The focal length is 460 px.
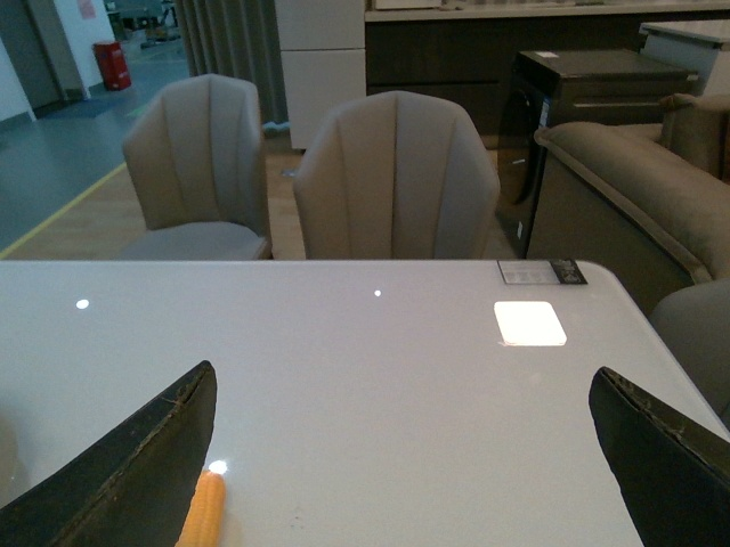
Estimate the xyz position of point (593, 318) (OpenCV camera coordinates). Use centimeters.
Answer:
(34.5, 6.0, 68.3)

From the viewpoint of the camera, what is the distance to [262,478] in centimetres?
45.9

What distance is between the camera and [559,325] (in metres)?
0.670

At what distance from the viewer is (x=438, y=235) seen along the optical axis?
3.478ft

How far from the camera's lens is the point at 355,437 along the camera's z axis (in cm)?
50.6

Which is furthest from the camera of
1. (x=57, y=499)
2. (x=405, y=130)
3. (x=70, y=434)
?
(x=405, y=130)

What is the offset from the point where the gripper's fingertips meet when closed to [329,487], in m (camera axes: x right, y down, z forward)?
(-0.044, 0.186, 0.352)

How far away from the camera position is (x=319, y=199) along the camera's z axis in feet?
3.292

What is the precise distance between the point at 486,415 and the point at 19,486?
498mm

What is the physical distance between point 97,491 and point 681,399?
0.654m

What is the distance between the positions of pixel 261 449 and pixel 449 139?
2.528 feet

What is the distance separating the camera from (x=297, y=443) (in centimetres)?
49.7

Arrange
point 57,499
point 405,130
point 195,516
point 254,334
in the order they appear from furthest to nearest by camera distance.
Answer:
point 405,130, point 254,334, point 195,516, point 57,499

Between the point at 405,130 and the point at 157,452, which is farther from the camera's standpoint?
the point at 405,130

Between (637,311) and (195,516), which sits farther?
(637,311)

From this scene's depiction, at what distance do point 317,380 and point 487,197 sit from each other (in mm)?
585

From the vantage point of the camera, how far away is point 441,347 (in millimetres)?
634

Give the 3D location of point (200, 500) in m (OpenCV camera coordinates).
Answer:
(-0.150, 0.202, 0.409)

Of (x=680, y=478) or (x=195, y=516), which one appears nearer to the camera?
(x=680, y=478)

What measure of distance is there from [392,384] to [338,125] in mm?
643

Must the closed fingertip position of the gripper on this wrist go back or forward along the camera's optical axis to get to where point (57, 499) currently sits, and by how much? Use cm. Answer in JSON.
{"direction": "back", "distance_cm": 3.8}

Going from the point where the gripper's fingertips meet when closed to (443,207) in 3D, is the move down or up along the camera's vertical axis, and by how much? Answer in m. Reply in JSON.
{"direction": "up", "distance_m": 0.185}

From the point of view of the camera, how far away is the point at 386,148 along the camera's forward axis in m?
1.022

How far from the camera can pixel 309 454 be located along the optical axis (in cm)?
48.6

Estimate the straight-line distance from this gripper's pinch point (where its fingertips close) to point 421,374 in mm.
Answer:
503

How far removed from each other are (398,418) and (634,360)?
13.33 inches

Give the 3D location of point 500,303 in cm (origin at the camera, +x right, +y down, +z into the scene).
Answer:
(21.3, 3.9, 71.7)
